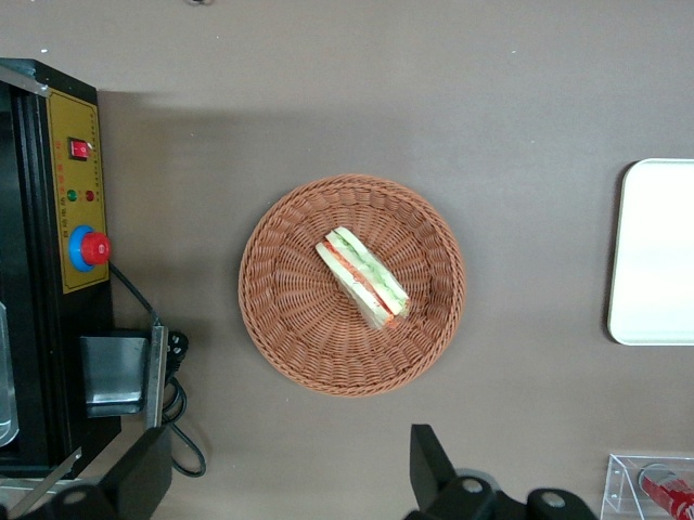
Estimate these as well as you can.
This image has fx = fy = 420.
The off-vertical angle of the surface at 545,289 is 90°.
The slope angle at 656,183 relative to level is 1°.
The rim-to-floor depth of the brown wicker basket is 4 cm.
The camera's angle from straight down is 7°.
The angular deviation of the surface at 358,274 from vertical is 53°.
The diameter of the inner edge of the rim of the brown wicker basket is 27 cm.
